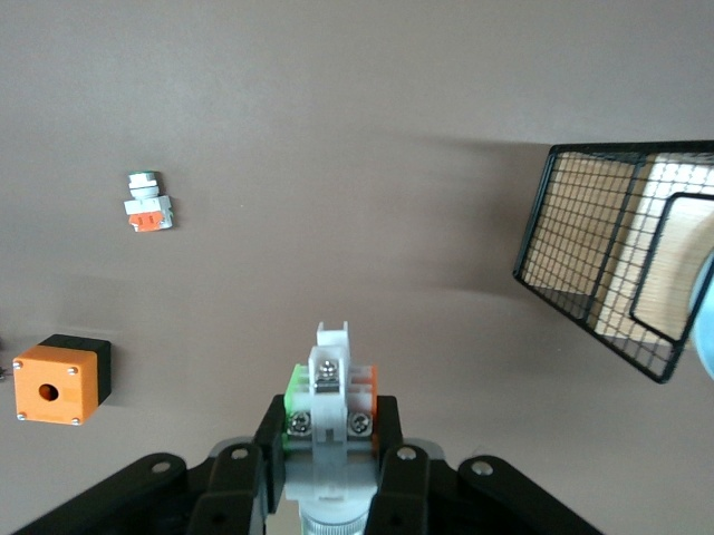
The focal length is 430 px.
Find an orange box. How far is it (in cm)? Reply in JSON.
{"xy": [58, 380], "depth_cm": 46.9}
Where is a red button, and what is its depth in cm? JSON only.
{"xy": [326, 415], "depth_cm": 13.2}
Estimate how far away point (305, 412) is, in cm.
13.9
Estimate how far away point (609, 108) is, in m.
0.467
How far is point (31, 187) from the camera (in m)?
0.474
